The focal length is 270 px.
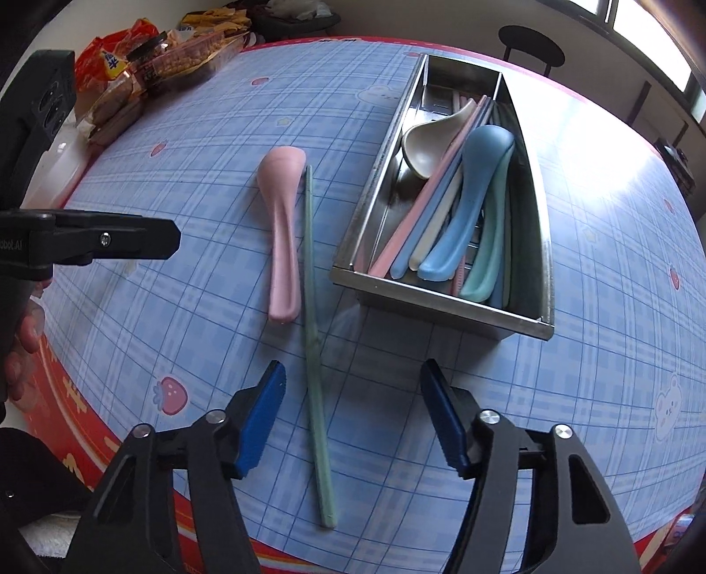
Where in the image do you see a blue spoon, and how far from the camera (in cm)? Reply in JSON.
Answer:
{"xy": [468, 194], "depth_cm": 14.4}

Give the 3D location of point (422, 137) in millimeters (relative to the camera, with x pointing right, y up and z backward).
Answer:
(49, 108, -161)

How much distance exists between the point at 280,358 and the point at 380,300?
6.0cm

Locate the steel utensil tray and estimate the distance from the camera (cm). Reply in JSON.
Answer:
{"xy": [441, 305], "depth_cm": 9.8}

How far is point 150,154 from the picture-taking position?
234 mm

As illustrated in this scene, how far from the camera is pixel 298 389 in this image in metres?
0.13

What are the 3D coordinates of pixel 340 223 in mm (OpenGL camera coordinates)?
(-7, 43, -164)

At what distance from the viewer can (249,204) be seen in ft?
0.58

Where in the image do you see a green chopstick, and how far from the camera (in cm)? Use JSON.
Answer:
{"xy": [312, 327], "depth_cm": 13.6}

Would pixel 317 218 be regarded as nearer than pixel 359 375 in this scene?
No

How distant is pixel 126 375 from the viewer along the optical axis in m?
0.14

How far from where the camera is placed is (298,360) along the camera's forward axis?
0.14 m

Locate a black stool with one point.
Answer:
[532,51]

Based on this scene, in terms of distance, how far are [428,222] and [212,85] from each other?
1.358 ft

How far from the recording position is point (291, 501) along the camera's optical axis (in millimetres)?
107

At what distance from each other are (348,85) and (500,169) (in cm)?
20.6

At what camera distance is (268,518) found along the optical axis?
0.10 metres

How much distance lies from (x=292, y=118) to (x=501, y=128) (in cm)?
18.5

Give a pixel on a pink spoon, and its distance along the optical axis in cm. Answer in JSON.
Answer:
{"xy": [281, 230], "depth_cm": 15.7}

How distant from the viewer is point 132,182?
0.22 m

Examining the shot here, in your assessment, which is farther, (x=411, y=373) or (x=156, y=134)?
(x=156, y=134)

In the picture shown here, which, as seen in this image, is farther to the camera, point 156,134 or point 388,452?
point 156,134
